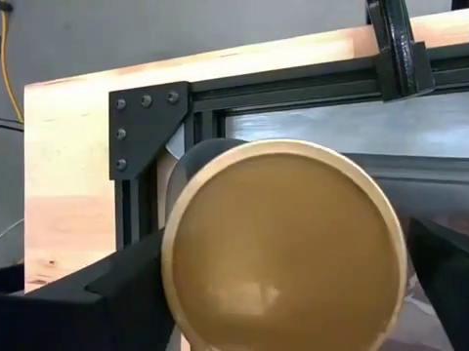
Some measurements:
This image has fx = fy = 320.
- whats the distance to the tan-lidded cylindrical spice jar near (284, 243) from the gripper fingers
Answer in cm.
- 2.7 centimeters
